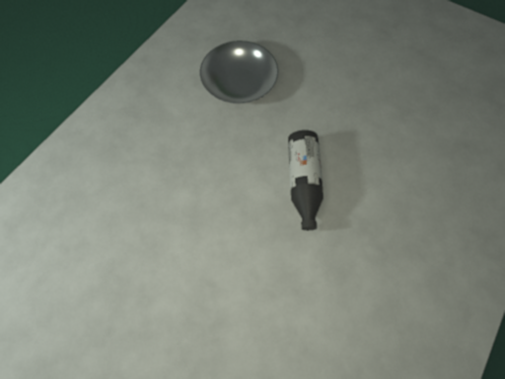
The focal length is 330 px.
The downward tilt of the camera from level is 68 degrees.
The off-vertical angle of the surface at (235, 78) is 90 degrees.
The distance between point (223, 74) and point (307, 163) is 32.7 cm.
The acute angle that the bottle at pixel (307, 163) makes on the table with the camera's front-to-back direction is 0 degrees.
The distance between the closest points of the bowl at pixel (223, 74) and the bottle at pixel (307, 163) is 11.3 cm.
